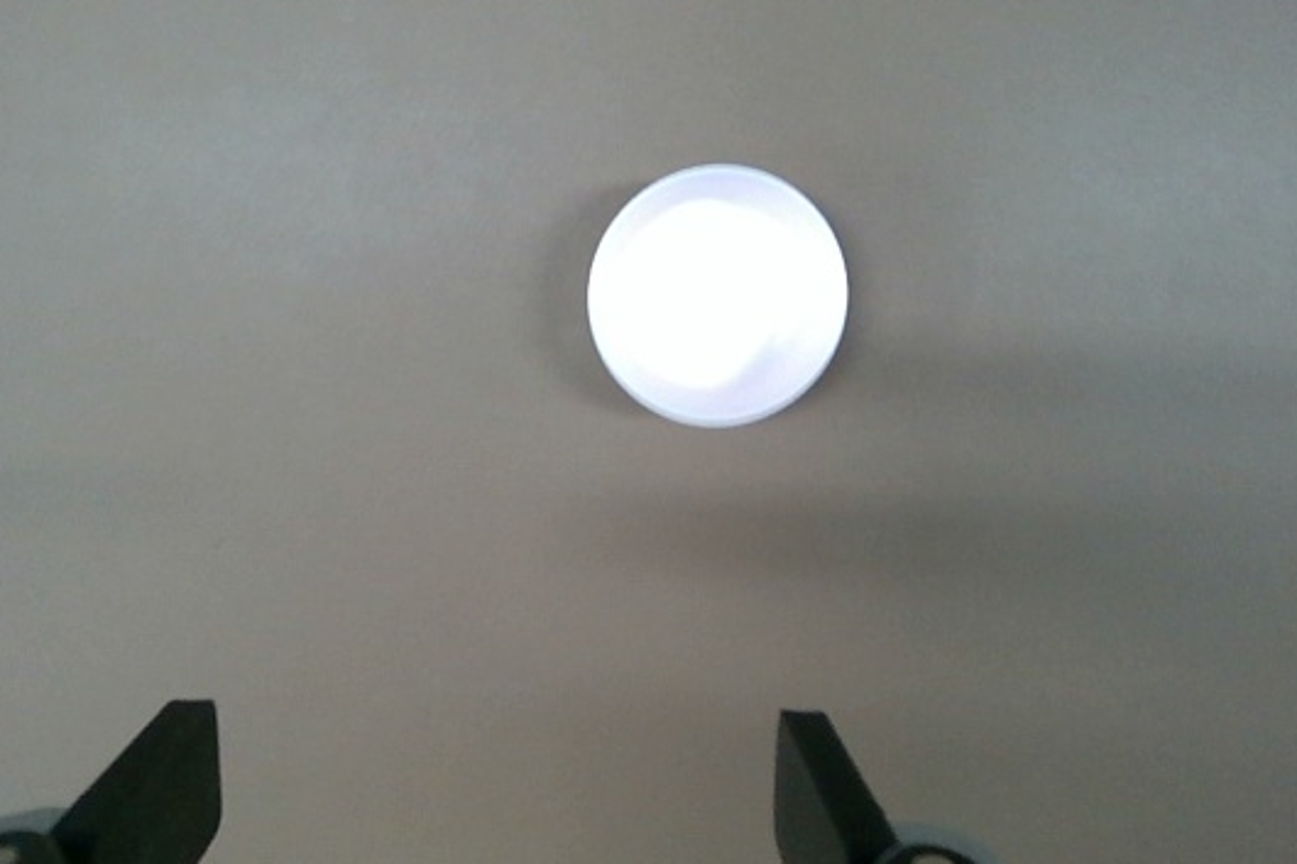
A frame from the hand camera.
Operator: Wider than 60 millimetres? I mean the pink bowl. Answer in JSON.
Robot: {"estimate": true}
Operator: Can you tell how far the pink bowl is from the camera (mm)? Answer in JSON.
Robot: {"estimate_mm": 467}
